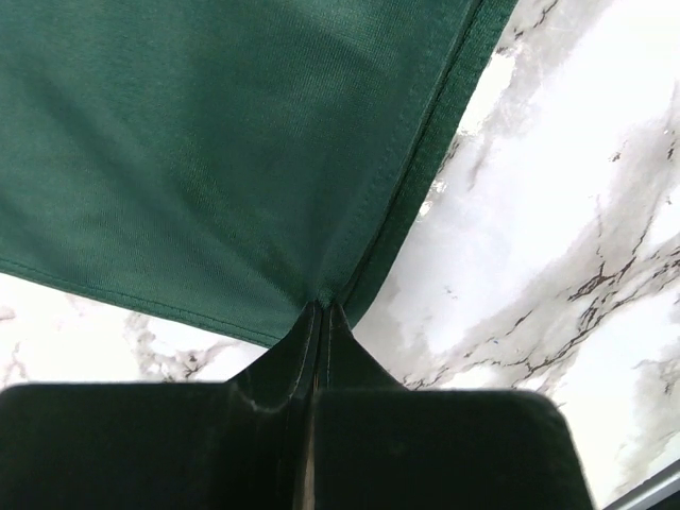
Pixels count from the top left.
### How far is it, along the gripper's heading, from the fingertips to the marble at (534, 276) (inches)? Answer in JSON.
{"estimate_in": 0.3}

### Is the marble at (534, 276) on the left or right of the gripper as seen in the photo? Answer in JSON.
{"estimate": "right"}

